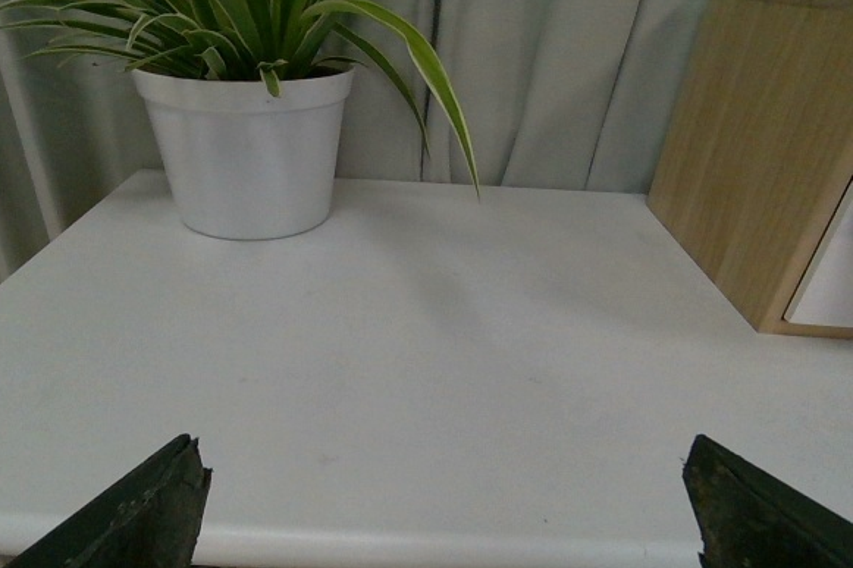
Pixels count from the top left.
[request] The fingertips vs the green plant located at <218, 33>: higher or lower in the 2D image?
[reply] lower
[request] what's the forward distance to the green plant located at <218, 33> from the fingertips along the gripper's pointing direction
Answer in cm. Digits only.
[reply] 38.2
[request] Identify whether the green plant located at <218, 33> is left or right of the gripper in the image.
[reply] left
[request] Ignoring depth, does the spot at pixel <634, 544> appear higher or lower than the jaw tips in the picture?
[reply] lower
